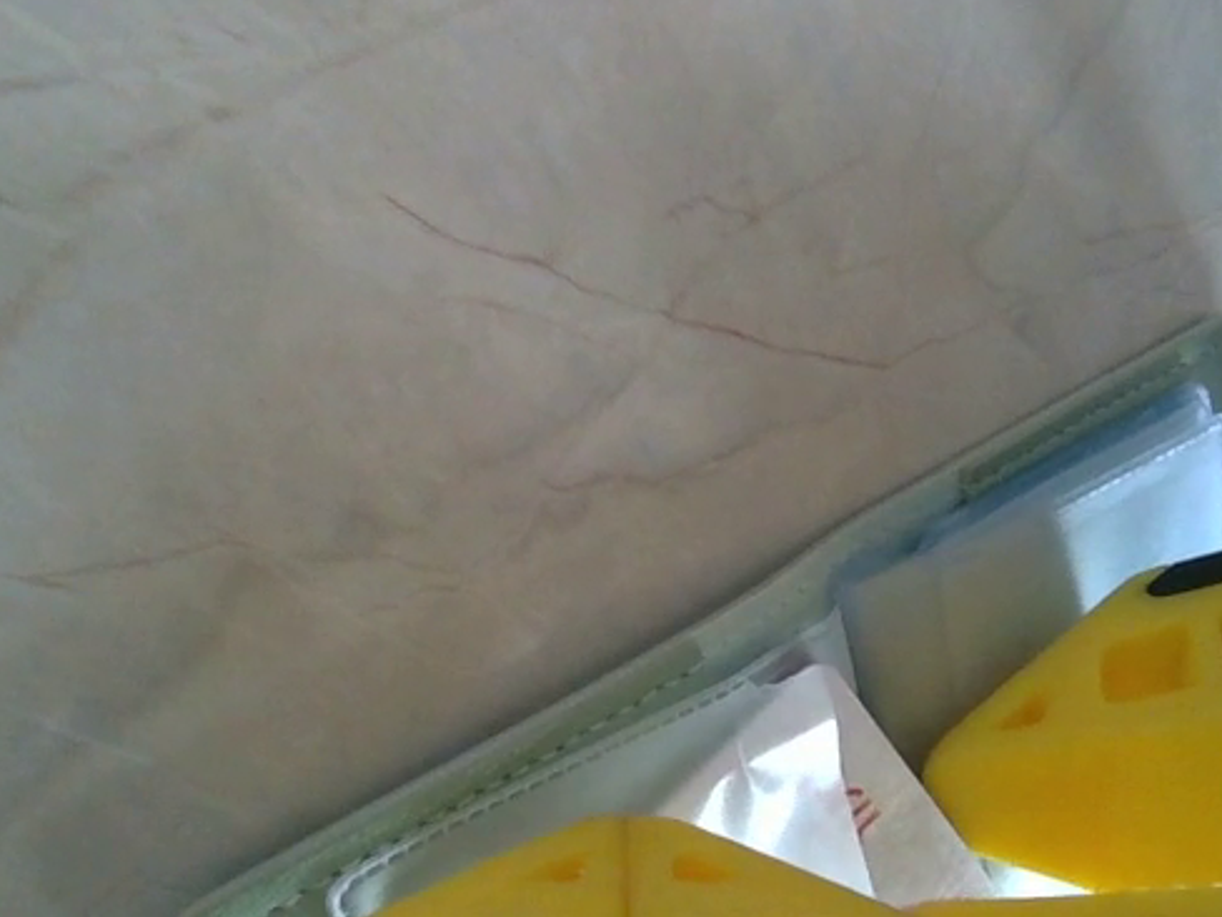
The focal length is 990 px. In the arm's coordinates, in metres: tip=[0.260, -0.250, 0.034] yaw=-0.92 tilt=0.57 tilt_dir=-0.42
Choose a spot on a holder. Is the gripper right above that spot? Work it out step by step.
Holder: pixel (584, 735)
Spot straight below the gripper: (561, 807)
Offset right in the picture: about 0.003 m
Offset up in the picture: about 0.007 m
Picture right, in the arm's axes = (cos(yaw), sin(yaw)) = (cos(-0.92), sin(-0.92)) = (0.606, -0.796)
Picture up, in the arm's axes = (-sin(yaw), cos(yaw)) = (0.796, 0.606)
Move = offset right * picture right + offset up * picture up = 0.003 * (0.606, -0.796) + 0.007 * (0.796, 0.606) = (0.007, 0.002) m
Target = tip + move = (0.260, -0.250) + (0.007, 0.002) = (0.267, -0.248) m
Distance to move = sqrt(0.007^2 + 0.002^2) = 0.007 m
Lined up (within 0.02 m)? 0.007 < 0.02, so yes
